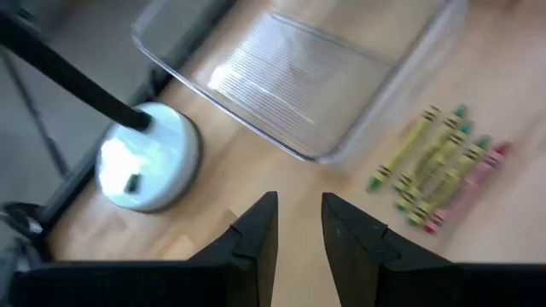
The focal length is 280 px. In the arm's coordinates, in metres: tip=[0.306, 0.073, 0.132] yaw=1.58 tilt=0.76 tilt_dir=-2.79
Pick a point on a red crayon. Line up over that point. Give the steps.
Red crayon: at (474, 182)
Where the gripper would land: (339, 233)
Error right in the image ≈ 0.107 m
Error up in the image ≈ 0.034 m
Image right, in the arm's axes = (cos(yaw), sin(yaw)) = (cos(1.58), sin(1.58)) = (-0.009, 1.000)
Image up, in the arm's axes = (-sin(yaw), cos(yaw)) = (-1.000, -0.009)
Move = error right * image right + error up * image up = 0.107 * (-0.009, 1.000) + 0.034 * (-1.000, -0.009) = (-0.035, 0.107) m
New position = tip + move = (0.306, 0.073) + (-0.035, 0.107) = (0.271, 0.180) m
Length of the move = sqrt((-0.035)^2 + 0.107^2) = 0.113 m
Lined up to begin with (within 0.02 m)? 0.113 >= 0.02, so no
